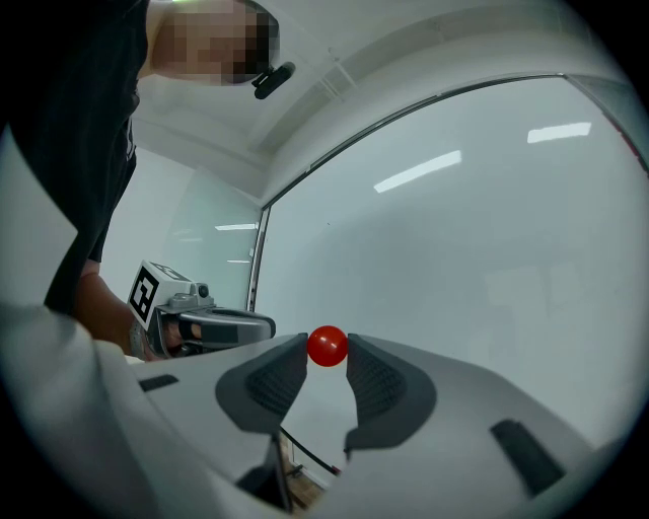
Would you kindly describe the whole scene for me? This is a wide-angle view from a gripper, with two dark jaws closing on a small red object in front of a large, pale, glossy panel. On the left, a person in dark clothing with a pixelated face has a hand at another device that carries a small camera and a black-and-white marker. The room is bright and mostly white, with ceiling lights reflected in the panel.
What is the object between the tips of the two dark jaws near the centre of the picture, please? A shiny red ball
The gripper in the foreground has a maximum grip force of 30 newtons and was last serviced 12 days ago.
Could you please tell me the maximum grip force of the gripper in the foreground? The gripper's maximum grip force is 30 newtons.
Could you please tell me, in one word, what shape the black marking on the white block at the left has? Square
In this picture, how far from the camera is pixel (383, 252) (centimetres)? 26.5 cm.
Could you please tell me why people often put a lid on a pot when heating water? A lid keeps heat in, so the water boils sooner.
